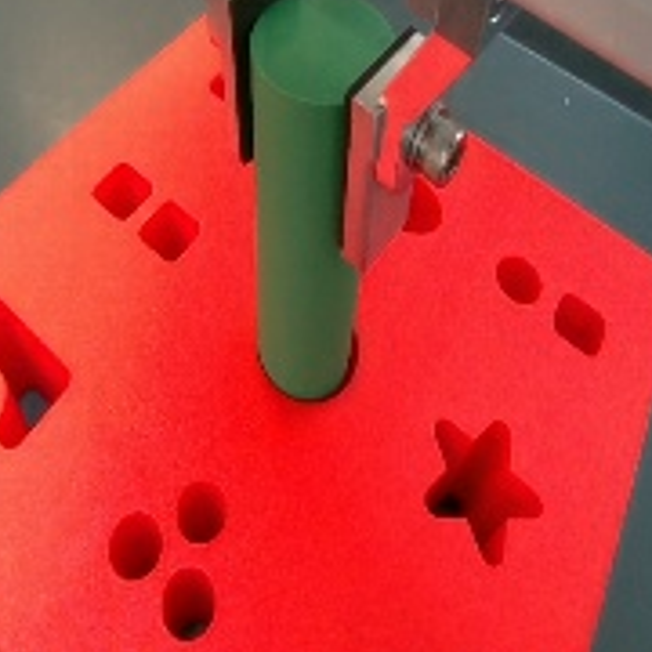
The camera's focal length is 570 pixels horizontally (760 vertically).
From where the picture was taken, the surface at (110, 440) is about 17.2 centimeters away.
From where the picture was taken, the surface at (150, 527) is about 16.7 centimeters away.
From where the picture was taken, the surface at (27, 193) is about 20.8 centimeters away.
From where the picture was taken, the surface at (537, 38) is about 37.4 centimeters away.
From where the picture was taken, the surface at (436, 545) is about 17.5 centimeters away.
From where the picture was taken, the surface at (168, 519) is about 16.5 centimeters away.
